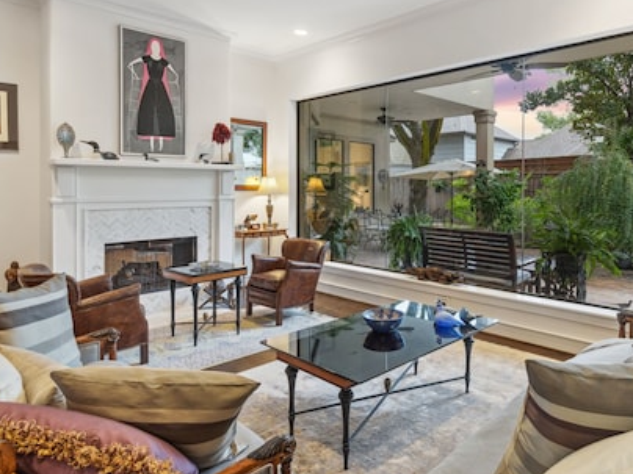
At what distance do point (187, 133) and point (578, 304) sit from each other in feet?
14.1

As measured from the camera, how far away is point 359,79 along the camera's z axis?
207 inches

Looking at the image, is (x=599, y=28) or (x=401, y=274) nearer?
(x=599, y=28)

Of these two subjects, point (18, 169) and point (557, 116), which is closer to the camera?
point (557, 116)

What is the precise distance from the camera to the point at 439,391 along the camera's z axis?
2996mm

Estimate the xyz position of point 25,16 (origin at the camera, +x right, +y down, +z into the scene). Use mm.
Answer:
(-2752, -2137, 4724)

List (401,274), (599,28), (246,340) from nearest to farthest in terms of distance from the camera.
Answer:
(599,28), (246,340), (401,274)

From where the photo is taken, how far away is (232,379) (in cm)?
131

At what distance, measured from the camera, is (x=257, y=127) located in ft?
20.7

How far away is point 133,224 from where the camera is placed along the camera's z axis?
5044 mm

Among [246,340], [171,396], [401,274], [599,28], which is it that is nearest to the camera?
[171,396]

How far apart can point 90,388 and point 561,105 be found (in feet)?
12.6

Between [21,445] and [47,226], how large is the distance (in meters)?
4.12

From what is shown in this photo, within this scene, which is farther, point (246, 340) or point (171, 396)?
point (246, 340)

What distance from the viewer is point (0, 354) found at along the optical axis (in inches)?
70.8

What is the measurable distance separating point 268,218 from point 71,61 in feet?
9.26

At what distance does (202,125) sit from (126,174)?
3.31ft

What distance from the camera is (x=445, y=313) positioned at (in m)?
3.12

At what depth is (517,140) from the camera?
4017 millimetres

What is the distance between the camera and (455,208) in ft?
15.2

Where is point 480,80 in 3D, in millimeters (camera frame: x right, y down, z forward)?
(1613, -1541, 4316)

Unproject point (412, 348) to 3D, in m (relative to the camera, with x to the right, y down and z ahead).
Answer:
(0.55, 0.61, 2.61)

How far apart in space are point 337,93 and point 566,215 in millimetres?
3214
